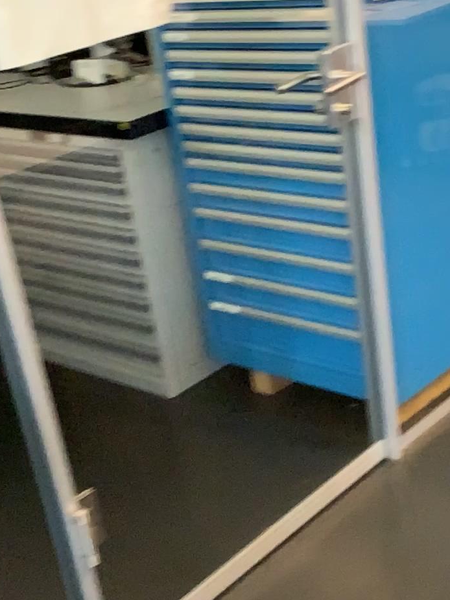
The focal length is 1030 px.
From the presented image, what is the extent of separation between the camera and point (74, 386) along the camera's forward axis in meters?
3.52

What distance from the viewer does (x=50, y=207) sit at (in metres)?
3.45

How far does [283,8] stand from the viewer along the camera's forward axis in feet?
8.62

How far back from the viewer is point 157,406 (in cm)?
327

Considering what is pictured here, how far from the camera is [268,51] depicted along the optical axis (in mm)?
2719

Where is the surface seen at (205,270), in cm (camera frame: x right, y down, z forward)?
(-6, -9, 325)

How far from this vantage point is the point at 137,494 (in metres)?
2.82

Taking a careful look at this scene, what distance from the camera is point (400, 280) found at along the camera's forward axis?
2.72m

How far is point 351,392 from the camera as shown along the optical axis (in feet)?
9.90

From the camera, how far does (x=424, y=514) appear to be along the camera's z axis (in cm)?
253

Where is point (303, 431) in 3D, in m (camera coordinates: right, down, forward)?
(0.23, 0.38, 3.00)

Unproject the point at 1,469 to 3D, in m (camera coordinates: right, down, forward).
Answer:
(-0.66, 0.51, 3.08)
